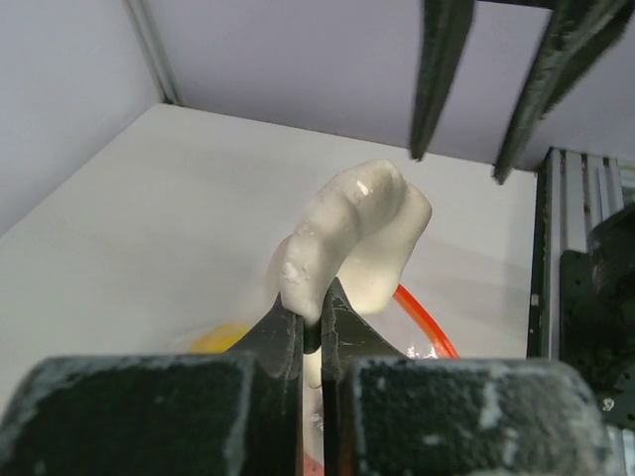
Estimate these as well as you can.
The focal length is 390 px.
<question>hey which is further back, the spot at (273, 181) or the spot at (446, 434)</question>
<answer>The spot at (273, 181).</answer>
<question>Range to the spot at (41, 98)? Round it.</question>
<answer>57 centimetres.</answer>
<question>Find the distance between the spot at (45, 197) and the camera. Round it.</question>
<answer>60 centimetres.</answer>
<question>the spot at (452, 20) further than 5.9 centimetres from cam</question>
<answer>Yes.</answer>
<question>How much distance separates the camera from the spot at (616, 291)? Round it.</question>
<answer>32 centimetres.</answer>
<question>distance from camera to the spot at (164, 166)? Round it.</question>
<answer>63 centimetres.</answer>
